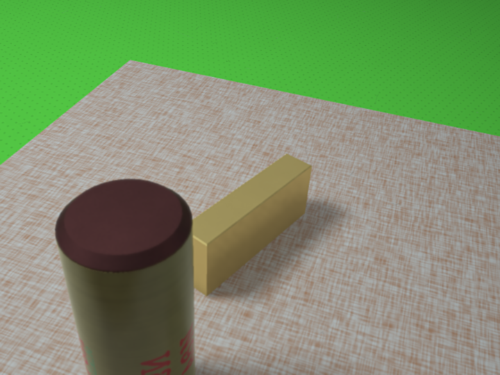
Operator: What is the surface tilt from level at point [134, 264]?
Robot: 45°
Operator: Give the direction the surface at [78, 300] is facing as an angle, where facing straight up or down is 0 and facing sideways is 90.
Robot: 90°
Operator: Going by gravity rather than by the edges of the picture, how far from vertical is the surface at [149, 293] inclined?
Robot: 0°
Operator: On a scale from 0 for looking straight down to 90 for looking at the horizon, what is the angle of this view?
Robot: 52°
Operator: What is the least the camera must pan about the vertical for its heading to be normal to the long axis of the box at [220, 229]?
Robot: 51°
